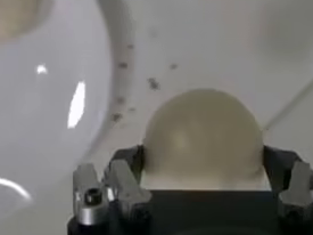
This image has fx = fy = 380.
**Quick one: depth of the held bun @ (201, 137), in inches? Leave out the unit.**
9.0

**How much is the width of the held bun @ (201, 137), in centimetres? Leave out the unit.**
7.2

